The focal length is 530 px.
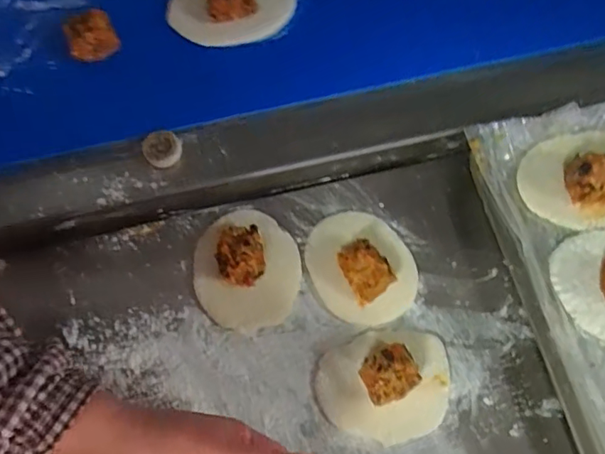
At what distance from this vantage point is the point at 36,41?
485 mm

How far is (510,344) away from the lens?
43.2cm

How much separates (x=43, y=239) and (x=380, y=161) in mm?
302

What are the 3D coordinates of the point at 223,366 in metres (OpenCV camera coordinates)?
(-0.064, 0.115, 0.436)

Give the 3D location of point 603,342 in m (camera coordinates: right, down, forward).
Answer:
(0.226, 0.087, 0.394)

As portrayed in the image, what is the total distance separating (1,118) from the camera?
51.9cm

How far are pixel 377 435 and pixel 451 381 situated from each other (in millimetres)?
72

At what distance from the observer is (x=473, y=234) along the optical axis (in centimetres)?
46.6

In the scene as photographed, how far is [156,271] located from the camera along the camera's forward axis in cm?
46.3

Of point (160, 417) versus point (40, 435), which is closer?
point (40, 435)

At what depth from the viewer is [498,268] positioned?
452mm

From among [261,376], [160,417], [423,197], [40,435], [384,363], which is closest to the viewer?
[40,435]

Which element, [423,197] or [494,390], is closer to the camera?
[494,390]

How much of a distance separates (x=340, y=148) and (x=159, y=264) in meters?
0.18

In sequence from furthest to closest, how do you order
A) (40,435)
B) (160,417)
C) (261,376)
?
(261,376)
(160,417)
(40,435)

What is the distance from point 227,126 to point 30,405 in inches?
10.46

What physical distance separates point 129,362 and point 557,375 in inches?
12.94

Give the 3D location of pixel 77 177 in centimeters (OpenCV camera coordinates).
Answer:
(-18.9, -4.1, 44.8)

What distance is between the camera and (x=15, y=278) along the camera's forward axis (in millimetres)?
462

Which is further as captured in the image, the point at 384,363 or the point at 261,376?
the point at 261,376

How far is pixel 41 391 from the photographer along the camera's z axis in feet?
0.95

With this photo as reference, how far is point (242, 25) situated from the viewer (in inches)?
18.87

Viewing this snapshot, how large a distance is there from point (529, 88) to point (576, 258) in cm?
16.7
